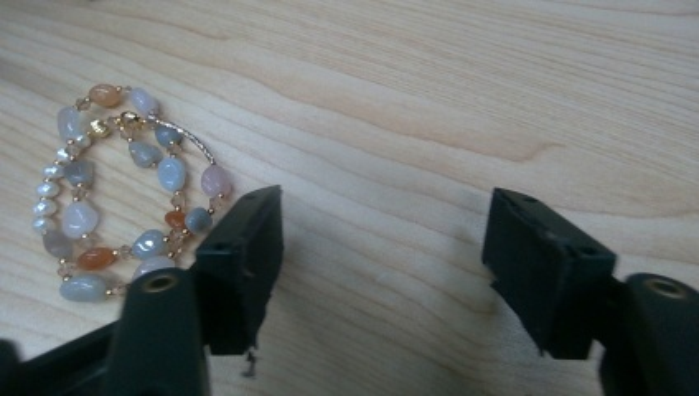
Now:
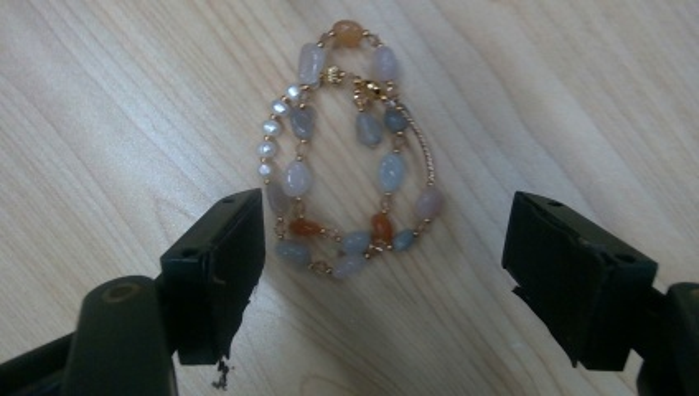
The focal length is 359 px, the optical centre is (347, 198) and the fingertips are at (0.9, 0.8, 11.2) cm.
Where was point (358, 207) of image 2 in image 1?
[156, 220]
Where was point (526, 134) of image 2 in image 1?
[291, 102]
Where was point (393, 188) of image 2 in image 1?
[180, 187]
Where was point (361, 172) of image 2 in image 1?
[152, 191]
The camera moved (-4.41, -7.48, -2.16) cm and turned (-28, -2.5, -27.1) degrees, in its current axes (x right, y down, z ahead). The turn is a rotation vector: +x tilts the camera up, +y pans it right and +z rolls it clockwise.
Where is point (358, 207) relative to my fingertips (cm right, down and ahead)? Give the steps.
In image 1: (156, 220)
Lens distortion: small
Corrected for the turn = (156, 220) rotated by (28, 2.5, 27.1) degrees = (204, -61)
Parallax in y = -61 - 207 = -268 px
Pixels from centre = -61 - 198 = -259 px
Depth = (focal length * move down - pixels from centre * move ahead) / parallax = (359 * (-7.48) - (-259) * (-2.16)) / (-268) = (-2685.32 - 559.44) / (-268) = -3244.76 / (-268) = 12.1 cm
Right of the camera = (x - centre x) * depth / focal length = (358 - 347) * 12.1 / 359 = 0.4 cm
Down from the camera = (y - centre y) * depth / focal length = (207 - 198) * 12.1 / 359 = 0.3 cm
From the fingertips = (right, down, depth) - fingertips = (0.4, 0.3, 12.1) - (0.9, 0.8, 11.2) = (-0.5, -0.5, 0.9) cm
Between the fingers? maybe
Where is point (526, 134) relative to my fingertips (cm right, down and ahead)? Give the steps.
In image 1: (291, 102)
Lens distortion: small
Corrected for the turn = (291, 102) rotated by (28, 2.5, 27.1) degrees = (408, -147)
Parallax in y = -147 - 134 = -281 px
Pixels from centre = -147 - 198 = -345 px
Depth = (focal length * move down - pixels from centre * move ahead) / parallax = (359 * (-7.48) - (-345) * (-2.16)) / (-281) = (-2685.32 - 745.2) / (-281) = -3430.52 / (-281) = 12.2 cm
Right of the camera = (x - centre x) * depth / focal length = (526 - 347) * 12.2 / 359 = 6.1 cm
Down from the camera = (y - centre y) * depth / focal length = (134 - 198) * 12.2 / 359 = -2.2 cm
From the fingertips = (right, down, depth) - fingertips = (6.1, -2.2, 12.2) - (0.9, 0.8, 11.2) = (5.2, -3.0, 1.0) cm
Between the fingers? no
